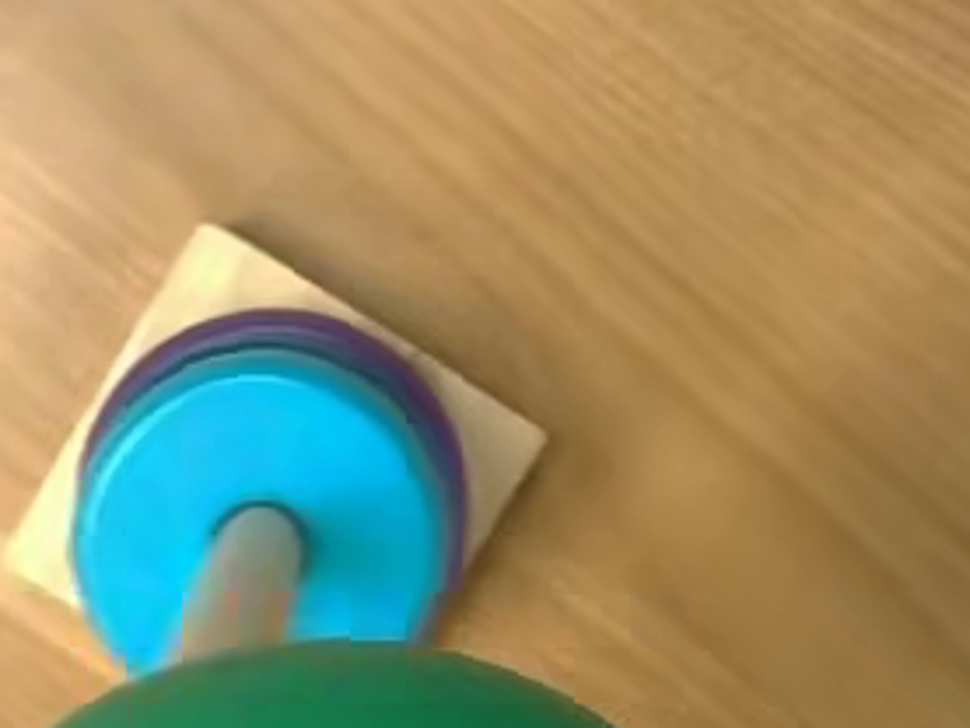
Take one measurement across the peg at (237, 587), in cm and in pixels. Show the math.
True size: about 1.3 cm
Edges: (202, 582), (296, 597)
Size in the image = sqrt((296 - 202)^2 + (597 - 582)^2) = 95 px
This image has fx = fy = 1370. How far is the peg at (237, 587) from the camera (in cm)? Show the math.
Depth = focal length * true size / size in the image = 1370 * 1.3 / 95 = 18.7 cm
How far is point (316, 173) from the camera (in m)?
0.29
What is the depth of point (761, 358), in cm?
30.0
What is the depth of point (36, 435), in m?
0.30
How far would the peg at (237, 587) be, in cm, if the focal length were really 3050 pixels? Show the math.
Depth = focal length * true size / size in the image = 3050 * 1.3 / 95 = 41.7 cm
